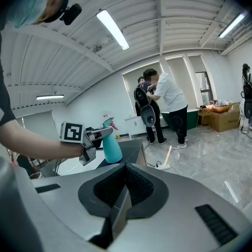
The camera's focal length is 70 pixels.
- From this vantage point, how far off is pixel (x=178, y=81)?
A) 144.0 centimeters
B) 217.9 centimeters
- B) 217.9 centimeters
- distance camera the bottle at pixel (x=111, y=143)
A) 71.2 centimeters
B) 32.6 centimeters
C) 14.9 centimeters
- B) 32.6 centimeters
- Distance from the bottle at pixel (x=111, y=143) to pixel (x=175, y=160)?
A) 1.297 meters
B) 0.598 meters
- A) 1.297 meters
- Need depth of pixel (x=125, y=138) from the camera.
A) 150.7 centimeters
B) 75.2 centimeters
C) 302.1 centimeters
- C) 302.1 centimeters
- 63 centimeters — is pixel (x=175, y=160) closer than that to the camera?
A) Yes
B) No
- B) No
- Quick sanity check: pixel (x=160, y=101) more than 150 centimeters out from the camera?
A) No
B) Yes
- B) Yes
